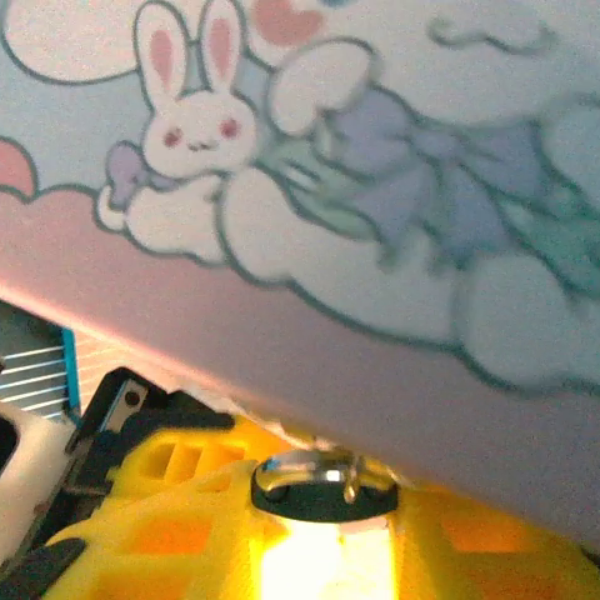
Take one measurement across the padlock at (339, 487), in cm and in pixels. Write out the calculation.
Actual span ≈ 2.4 cm
Endpoints: (252, 483), (398, 490)
Span in the image = √((398 - 252)² + (490 - 483)²) = 146 px
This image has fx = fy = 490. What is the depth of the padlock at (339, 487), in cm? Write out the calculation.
Distance from the camera = focal length × actual span / span in the image = 490 × 2.4 / 146 = 8.1 cm
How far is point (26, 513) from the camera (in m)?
0.145
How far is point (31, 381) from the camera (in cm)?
62.2
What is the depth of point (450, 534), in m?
0.068
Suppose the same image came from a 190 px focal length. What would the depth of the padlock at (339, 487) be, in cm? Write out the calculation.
Distance from the camera = focal length × actual span / span in the image = 190 × 2.4 / 146 = 3.1 cm
